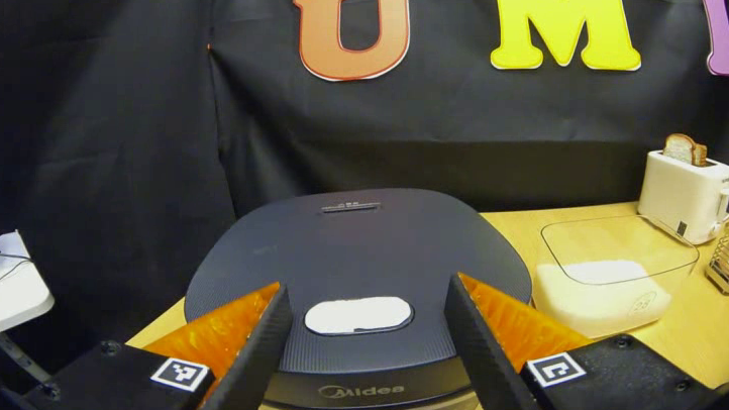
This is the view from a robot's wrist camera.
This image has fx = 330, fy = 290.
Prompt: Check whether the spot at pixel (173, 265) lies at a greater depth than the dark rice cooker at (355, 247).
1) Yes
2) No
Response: 1) Yes

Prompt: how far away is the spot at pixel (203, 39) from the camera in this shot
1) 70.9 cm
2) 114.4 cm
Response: 1) 70.9 cm

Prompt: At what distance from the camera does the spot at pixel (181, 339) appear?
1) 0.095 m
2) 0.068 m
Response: 1) 0.095 m

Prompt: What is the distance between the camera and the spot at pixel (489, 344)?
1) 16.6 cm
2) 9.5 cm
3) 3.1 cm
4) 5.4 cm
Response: 2) 9.5 cm

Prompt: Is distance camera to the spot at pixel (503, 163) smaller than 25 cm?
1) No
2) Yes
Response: 1) No

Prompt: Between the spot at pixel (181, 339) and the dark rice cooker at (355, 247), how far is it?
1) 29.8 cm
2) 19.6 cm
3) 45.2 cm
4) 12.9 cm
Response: 4) 12.9 cm

